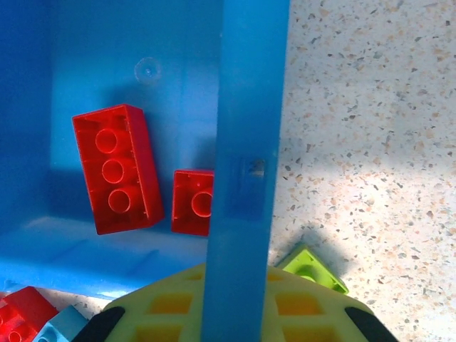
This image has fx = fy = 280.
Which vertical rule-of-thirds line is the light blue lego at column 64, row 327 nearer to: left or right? Left
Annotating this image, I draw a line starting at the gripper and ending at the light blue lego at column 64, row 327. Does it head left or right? Left
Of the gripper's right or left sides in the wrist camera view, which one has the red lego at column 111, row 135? Left
